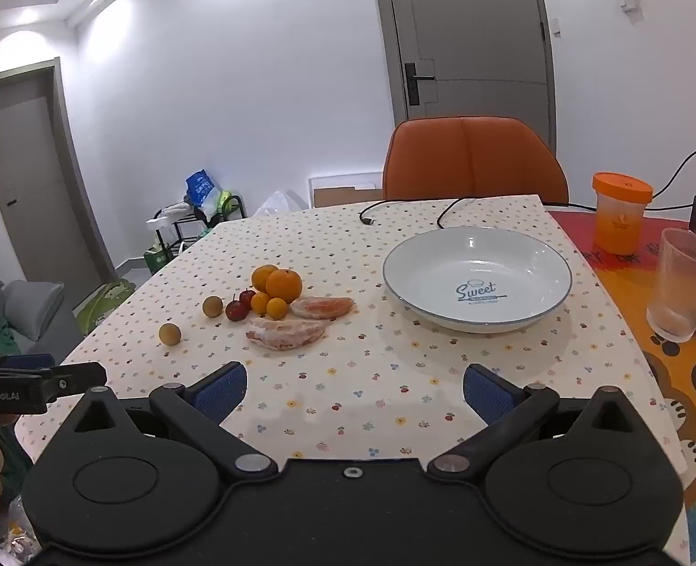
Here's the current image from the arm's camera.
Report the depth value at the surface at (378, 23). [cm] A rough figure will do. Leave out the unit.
139
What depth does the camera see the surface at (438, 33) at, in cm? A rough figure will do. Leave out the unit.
135
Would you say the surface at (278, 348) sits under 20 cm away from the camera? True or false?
False.
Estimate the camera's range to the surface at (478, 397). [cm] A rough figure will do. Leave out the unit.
11
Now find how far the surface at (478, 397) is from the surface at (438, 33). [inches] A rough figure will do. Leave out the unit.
73
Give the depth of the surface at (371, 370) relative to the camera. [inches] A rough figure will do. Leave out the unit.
11
